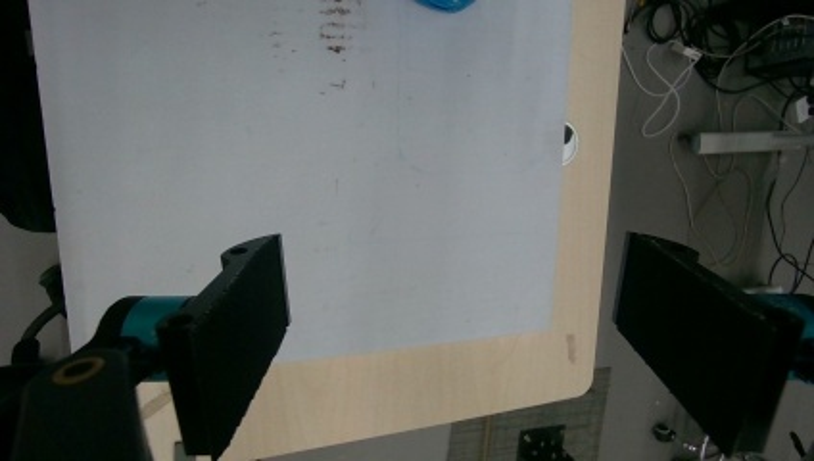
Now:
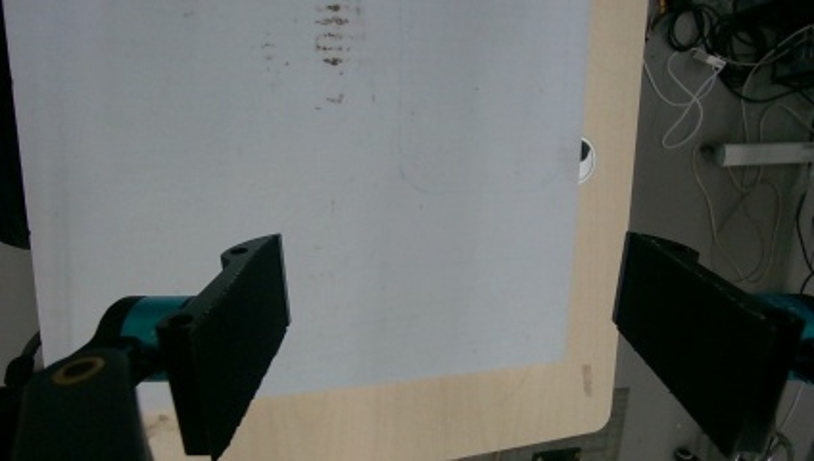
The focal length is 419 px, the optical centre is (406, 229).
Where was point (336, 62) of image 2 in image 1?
[339, 49]
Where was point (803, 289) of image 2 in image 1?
[773, 272]
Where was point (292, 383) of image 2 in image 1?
[300, 350]
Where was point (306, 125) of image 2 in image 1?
[311, 109]
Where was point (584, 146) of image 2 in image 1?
[568, 130]
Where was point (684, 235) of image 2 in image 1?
[662, 220]
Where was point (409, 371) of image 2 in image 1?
[408, 339]
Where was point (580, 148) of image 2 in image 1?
[564, 132]
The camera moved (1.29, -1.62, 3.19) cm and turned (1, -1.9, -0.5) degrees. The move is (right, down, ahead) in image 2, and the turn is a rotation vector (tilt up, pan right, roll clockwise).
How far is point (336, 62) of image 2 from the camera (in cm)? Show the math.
Match in image 1: (339, 49)
Lens distortion: small
Corrected for the turn = (339, 49) rotated by (-1, 1.9, 0.5) degrees = (355, 58)
Parallax in x = 355 − 336 = 19 px
Pixels from centre = 355 − 406 = -51 px
Depth = (focal length × move right − pixels from centre × move ahead) / parallax = (419 × 1.29 − (-51) × 3.19) / 19 = (540.51 − (-162.69)) / 19 = 703.2 / 19 = 37.0 cm
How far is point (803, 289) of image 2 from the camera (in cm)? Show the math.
Match in image 1: (773, 272)
Lens distortion: small
Corrected for the turn = (773, 272) rotated by (-1, 1.9, 0.5) degrees = (799, 284)
Parallax in y = 284 − 289 = -5 px, too small to triangulate
Estimated depth ≈ 156.1 cm
